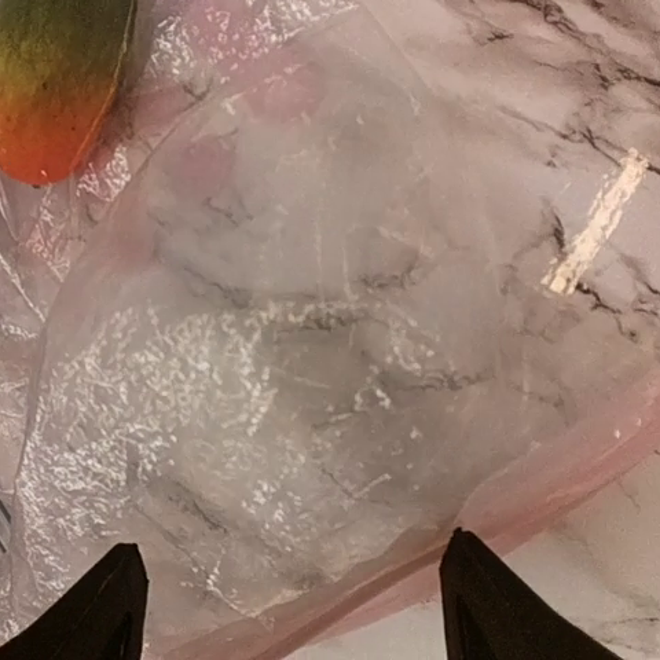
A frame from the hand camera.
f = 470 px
The green-orange fruit seen at (54, 55) sits toward which compass direction, west or east, if this photo was taken with the camera level and looking south?
Options: east | west
east
Should a stitched panorama frame go on the right or left edge to reveal more space on the green-orange fruit seen at (54, 55)'s side of the gripper?
Options: right | left
left
